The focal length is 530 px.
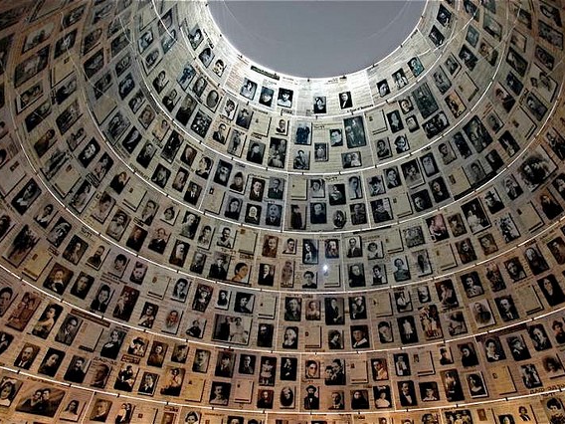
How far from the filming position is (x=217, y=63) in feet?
63.9

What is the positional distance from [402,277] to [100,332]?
10621mm

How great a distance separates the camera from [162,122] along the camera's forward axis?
729 inches

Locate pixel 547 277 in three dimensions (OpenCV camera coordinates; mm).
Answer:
(8143, 2001, 15989)

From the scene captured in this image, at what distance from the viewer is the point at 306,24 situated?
59.2 feet

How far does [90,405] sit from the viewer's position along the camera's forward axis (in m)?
16.8

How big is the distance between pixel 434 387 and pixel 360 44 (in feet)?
40.7

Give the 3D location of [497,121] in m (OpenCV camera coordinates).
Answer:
(7.06, -2.95, 17.09)

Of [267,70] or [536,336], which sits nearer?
[536,336]

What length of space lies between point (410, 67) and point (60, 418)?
1658 centimetres

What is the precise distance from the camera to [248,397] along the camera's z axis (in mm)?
18886

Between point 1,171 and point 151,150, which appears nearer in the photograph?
point 1,171

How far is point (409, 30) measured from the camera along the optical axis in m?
18.7

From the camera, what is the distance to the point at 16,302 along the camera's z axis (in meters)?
15.3

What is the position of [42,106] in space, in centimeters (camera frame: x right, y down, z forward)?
(-674, -294, 1487)

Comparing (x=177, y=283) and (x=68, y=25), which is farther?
(x=177, y=283)

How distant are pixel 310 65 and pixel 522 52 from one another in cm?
764

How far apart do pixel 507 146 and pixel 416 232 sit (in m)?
4.41

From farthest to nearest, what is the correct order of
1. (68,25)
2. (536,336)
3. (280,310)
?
1. (280,310)
2. (536,336)
3. (68,25)

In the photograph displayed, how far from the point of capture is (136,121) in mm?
17847

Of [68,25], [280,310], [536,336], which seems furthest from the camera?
[280,310]

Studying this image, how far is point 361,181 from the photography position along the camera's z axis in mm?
20258

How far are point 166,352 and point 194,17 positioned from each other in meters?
11.6
